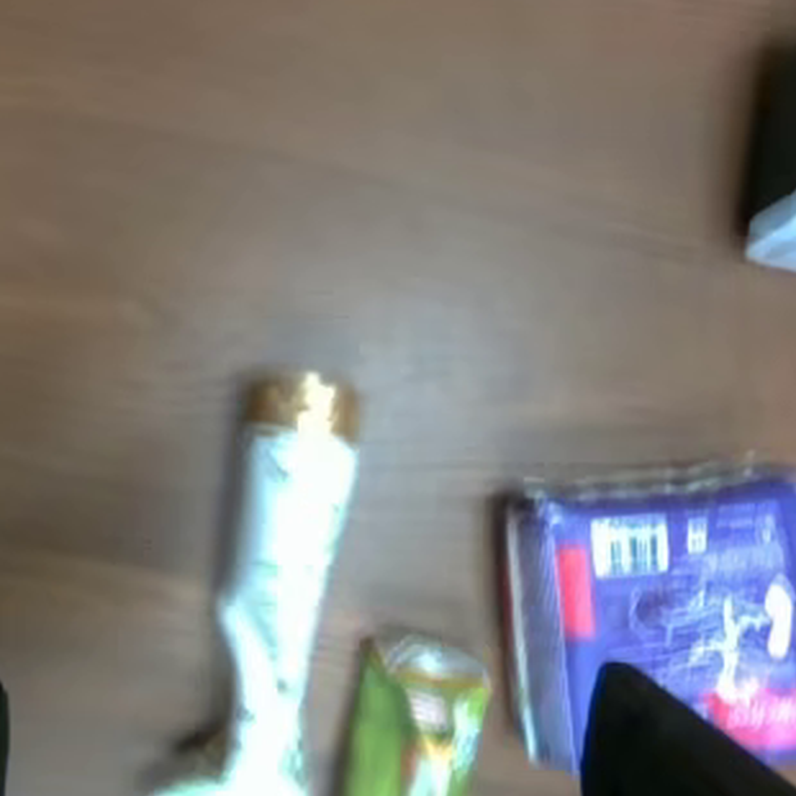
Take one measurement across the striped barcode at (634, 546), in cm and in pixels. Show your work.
Actual size ≈ 3.1 cm
Edges: (594, 546), (666, 546)
Apparent size = 666 - 594 = 72 px
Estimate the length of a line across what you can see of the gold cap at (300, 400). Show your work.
Actual size ≈ 4.7 cm
Edges: (250, 390), (358, 412)
Apparent size = sqrt((358 - 250)^2 + (412 - 390)^2) = 110 px
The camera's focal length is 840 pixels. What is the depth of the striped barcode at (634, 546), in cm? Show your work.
Distance = focal length * actual size / apparent size = 840 * 3.1 / 72 = 36.2 cm
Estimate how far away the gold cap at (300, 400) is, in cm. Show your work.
Distance = focal length * actual size / apparent size = 840 * 4.7 / 110 = 35.9 cm
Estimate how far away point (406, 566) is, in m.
0.40
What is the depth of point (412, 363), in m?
0.40
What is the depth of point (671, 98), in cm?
42.1
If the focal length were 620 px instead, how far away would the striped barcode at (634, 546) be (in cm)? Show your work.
Distance = focal length * actual size / apparent size = 620 * 3.1 / 72 = 26.7 cm
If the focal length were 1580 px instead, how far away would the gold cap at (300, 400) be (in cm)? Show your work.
Distance = focal length * actual size / apparent size = 1580 * 4.7 / 110 = 67.5 cm
